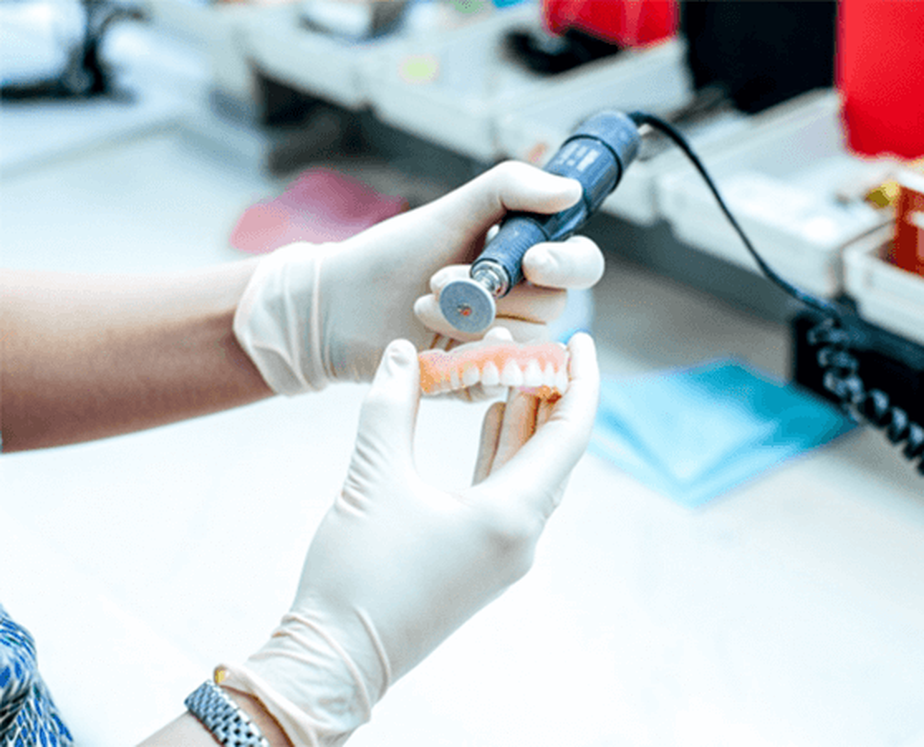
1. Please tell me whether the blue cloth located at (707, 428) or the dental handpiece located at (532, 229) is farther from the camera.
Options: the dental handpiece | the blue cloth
the blue cloth
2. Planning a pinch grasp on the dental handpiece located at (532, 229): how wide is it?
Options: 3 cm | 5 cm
3 cm
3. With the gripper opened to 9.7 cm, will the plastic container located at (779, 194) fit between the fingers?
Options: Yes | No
No
